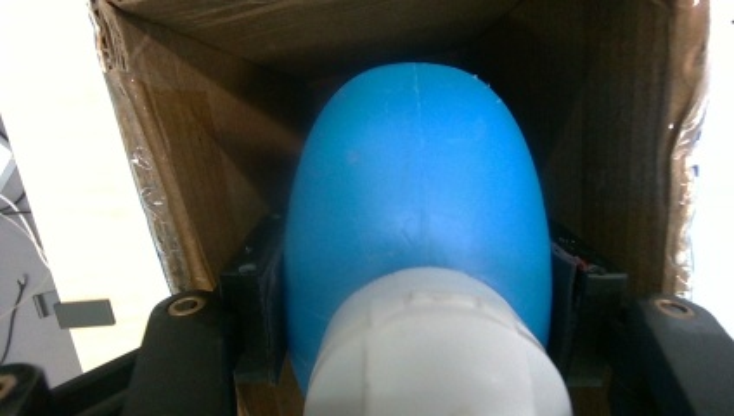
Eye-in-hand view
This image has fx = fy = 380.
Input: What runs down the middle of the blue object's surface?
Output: a faint seam line
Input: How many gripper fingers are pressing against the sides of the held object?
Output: two
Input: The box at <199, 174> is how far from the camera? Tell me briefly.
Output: Somewhere near 3.4 inches.
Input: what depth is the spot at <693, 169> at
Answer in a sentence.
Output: I'd estimate 2.6 inches.
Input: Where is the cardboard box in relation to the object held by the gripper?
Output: The cardboard box is beneath the held object, with its open top facing the camera.
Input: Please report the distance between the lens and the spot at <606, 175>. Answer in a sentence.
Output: Its depth is about 3.4 inches.
